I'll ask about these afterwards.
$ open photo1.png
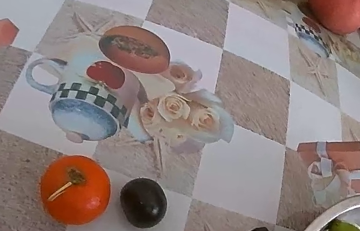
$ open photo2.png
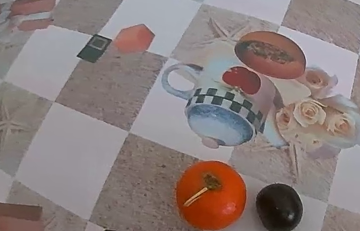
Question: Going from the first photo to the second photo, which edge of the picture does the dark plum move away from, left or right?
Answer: Left.

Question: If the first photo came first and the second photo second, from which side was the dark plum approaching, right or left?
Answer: Left.

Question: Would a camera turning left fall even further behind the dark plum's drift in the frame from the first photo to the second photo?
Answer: Yes.

